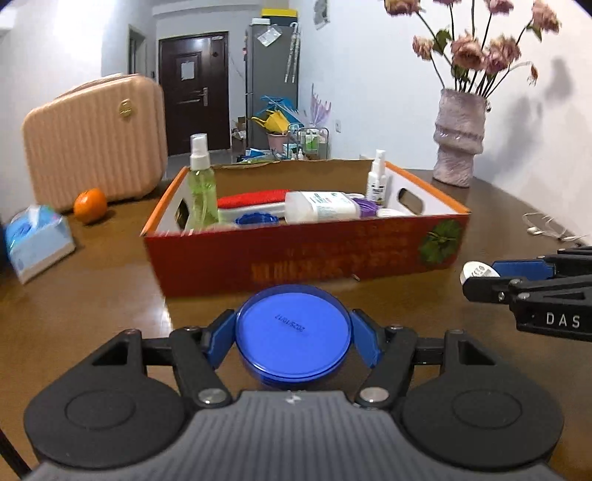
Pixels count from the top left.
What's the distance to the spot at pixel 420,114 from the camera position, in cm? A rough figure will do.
Approx. 98 centimeters

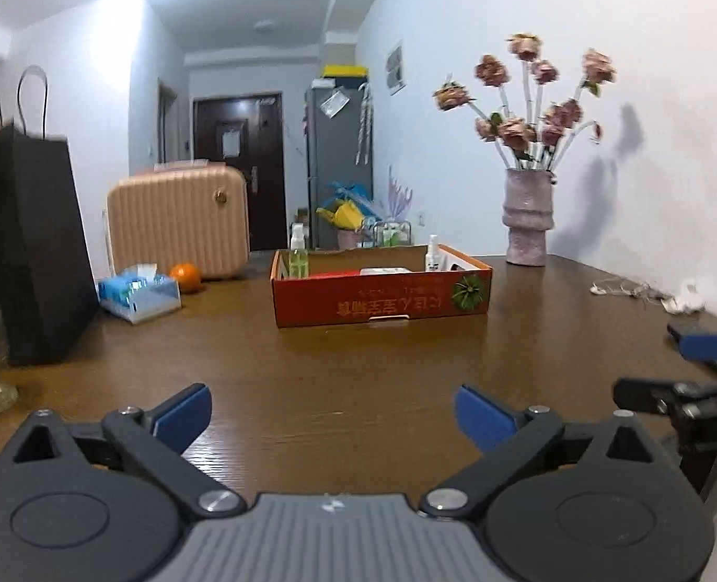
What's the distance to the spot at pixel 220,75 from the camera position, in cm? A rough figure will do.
Approx. 426 centimeters

